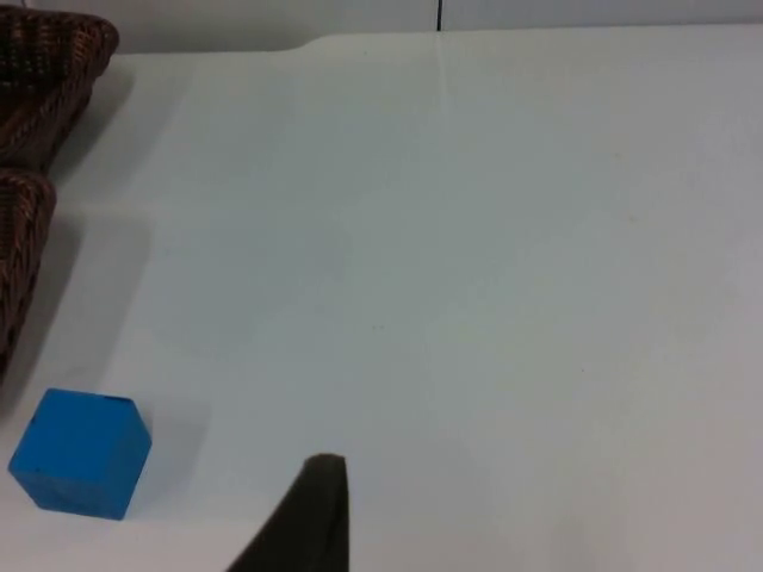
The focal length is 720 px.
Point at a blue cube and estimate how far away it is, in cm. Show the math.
Pixel: (82, 453)
Edge pixels: (71, 512), (89, 393)
Span in the image = √((89 − 71)² + (512 − 393)²) = 120 px
True span ≈ 6.6 cm
Depth = focal length × true span / span in the image = 720 × 6.6 / 120 = 39.6 cm
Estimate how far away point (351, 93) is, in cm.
65.9
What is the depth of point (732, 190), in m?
0.572
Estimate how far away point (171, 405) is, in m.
0.451
